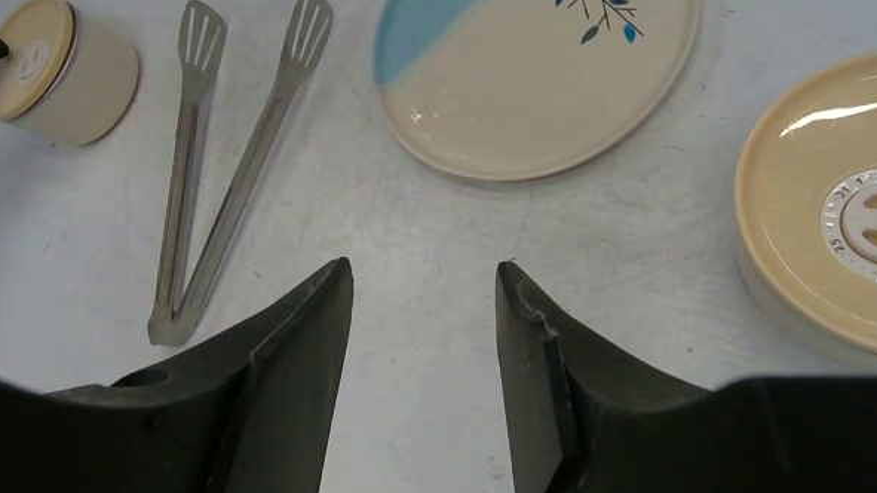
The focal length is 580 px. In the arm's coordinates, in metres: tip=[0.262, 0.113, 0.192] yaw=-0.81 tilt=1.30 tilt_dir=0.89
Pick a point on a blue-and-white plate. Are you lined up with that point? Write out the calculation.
Blue-and-white plate: pixel (537, 30)
Going straight down, the gripper lands at: (573, 359)
Gap right in the picture ≈ -0.004 m
Gap up in the picture ≈ 0.197 m
Picture right, in the arm's axes = (cos(yaw), sin(yaw)) = (cos(-0.81), sin(-0.81)) = (0.689, -0.724)
Picture up, in the arm's axes = (-sin(yaw), cos(yaw)) = (0.724, 0.689)
Move = gap right × picture right + gap up × picture up = -0.004 × (0.689, -0.724) + 0.197 × (0.724, 0.689) = (0.140, 0.139) m
Goal = tip + move = (0.262, 0.113) + (0.140, 0.139) = (0.402, 0.252) m
Length of the move = √(0.140² + 0.139²) = 0.197 m
Lined up (within 0.02 m)? 0.197 ≥ 0.02, so no
